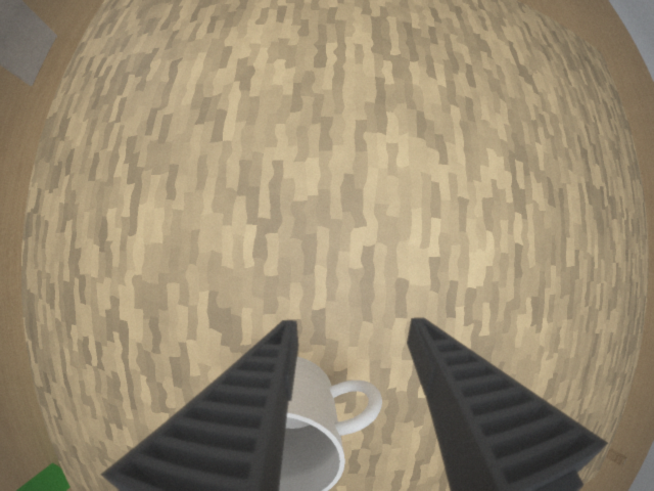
<question>Please determine how far apart the point at x=34, y=229 and the mug @ x=310, y=444 are.</question>
<answer>429 millimeters</answer>
<question>Please tell me the depth of the mug @ x=310, y=444 as seen from the camera.</question>
<answer>202 millimeters</answer>
<question>Checking: how far is the point at x=308, y=33 from my camera right now?</question>
<answer>264 millimeters</answer>
<question>What's the depth of the point at x=391, y=130 in this frame?</question>
<answer>261 millimeters</answer>
<question>Give the depth of the point at x=101, y=247 relative to the camera.</question>
<answer>237 millimeters</answer>
